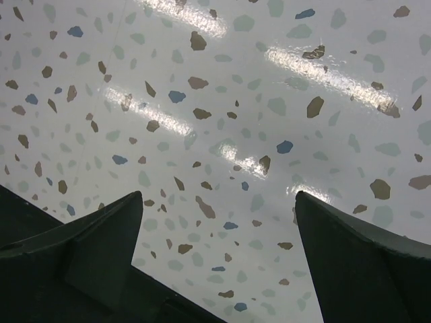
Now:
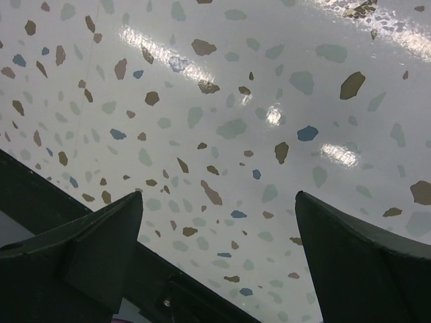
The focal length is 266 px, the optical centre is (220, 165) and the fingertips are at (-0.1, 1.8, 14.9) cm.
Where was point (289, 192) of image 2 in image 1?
[274, 199]
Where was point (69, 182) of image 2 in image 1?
[65, 210]
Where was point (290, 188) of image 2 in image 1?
[275, 196]
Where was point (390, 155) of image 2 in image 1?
[350, 159]
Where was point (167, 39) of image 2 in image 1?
[167, 77]
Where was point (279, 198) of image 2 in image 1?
[266, 206]
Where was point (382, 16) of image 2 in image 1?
[329, 58]
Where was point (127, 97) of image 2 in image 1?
[130, 126]
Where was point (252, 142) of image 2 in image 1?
[240, 158]
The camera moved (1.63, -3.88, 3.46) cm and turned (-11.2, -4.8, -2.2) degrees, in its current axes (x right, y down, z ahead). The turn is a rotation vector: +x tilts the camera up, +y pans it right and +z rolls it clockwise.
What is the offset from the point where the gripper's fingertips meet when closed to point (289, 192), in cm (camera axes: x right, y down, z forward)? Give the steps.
Same point in image 1: (274, 199)
Lens distortion: small
Without the rotation = (274, 199) rotated by (11.2, 4.8, 2.2) degrees = (297, 149)
Parallax in y = 149 − 192 = -43 px
Pixels from centre = 149 − 165 = -16 px
Depth = (focal length × move down − pixels from centre × move ahead) ÷ parallax = (266 × (-3.88) − (-16) × 3.46) ÷ (-43) = (-1032.08 − (-55.36)) ÷ (-43) = -976.72 ÷ (-43) = 22.7 cm
Right of the camera = (x − centre x) × depth ÷ focal length = (289 − 220) × 22.7 ÷ 266 = 5.9 cm
Down from the camera = (y − centre y) × depth ÷ focal length = (192 − 165) × 22.7 ÷ 266 = 2.3 cm
From the fingertips = (right, down, depth) − fingertips = (5.9, 2.3, 22.7) − (-0.1, 1.8, 14.9) = (6.0, 0.5, 7.8) cm
Between the fingers? no
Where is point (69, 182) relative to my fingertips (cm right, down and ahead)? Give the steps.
Same point in image 1: (65, 210)
Lens distortion: small
Without the rotation = (65, 210) rotated by (11.2, 4.8, 2.2) degrees = (95, 152)
Parallax in y = 152 − 182 = -30 px
Pixels from centre = 152 − 165 = -13 px
Depth = (focal length × move down − pixels from centre × move ahead) ÷ parallax = (266 × (-3.88) − (-13) × 3.46) ÷ (-30) = (-1032.08 − (-44.98)) ÷ (-30) = -987.1 ÷ (-30) = 32.9 cm
Right of the camera ≈ -19.1 cm
Down from the camera ≈ 2.0 cm
From the fingertips = (right, down, depth) − fingertips = (-19.1, 2.0, 32.9) − (-0.1, 1.8, 14.9) = (-19.0, 0.2, 18.0) cm
Between the fingers? no
